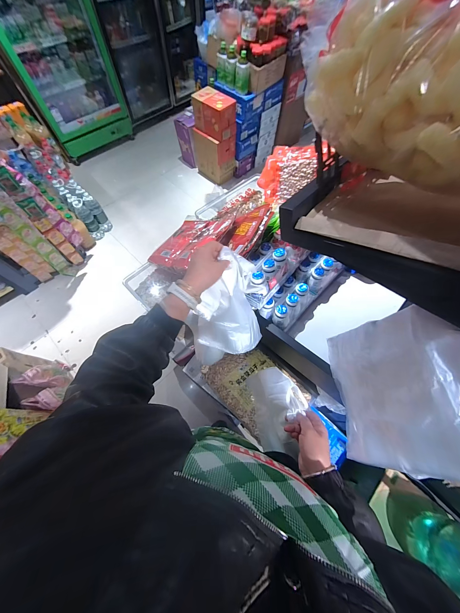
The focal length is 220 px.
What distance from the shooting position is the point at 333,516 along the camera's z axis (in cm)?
26.4

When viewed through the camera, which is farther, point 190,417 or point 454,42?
point 190,417

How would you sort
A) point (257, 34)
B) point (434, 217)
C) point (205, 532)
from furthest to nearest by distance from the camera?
point (257, 34), point (434, 217), point (205, 532)

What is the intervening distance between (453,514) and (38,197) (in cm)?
215.9

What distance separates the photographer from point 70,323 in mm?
1545

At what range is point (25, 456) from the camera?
19.1 cm

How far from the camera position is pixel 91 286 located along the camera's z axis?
164.4 centimetres

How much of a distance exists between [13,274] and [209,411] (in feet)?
5.04

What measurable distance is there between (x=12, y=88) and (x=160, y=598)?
294.8 cm

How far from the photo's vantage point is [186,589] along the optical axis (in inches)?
5.56

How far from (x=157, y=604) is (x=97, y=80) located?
292.6cm

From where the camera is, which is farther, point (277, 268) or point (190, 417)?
point (190, 417)

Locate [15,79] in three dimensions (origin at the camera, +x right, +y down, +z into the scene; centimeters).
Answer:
(-148.4, -156.9, 151.5)

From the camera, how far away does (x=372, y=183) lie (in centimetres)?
37.3

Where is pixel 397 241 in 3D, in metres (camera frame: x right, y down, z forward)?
(0.200, -0.078, 0.261)

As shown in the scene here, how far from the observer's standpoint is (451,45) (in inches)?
6.88

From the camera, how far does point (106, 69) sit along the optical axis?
183.9cm

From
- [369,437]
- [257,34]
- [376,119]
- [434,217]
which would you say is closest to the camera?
[376,119]

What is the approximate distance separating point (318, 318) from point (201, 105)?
1842 millimetres

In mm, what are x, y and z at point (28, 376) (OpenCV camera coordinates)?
(-831, 291, 907)

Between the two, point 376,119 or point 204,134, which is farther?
point 204,134

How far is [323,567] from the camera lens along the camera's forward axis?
6.97 inches

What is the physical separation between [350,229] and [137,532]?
384mm
